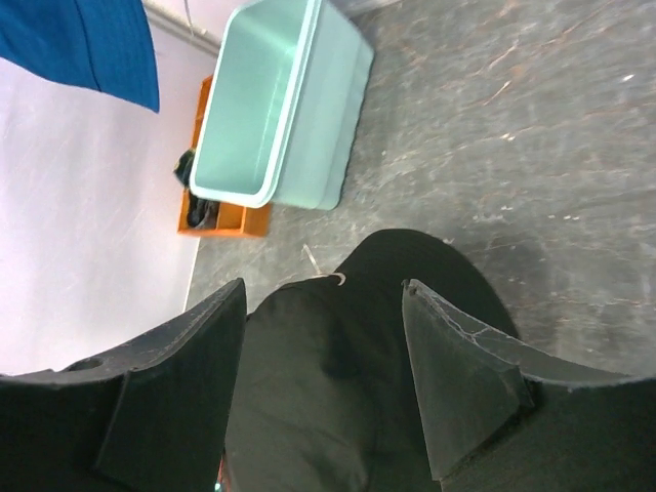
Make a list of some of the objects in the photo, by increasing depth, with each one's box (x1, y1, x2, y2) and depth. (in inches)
- dark cloth: [227, 231, 517, 492], 8.9 in
- mint green plastic bin: [191, 0, 373, 210], 25.3 in
- orange tray: [177, 76, 272, 238], 29.5 in

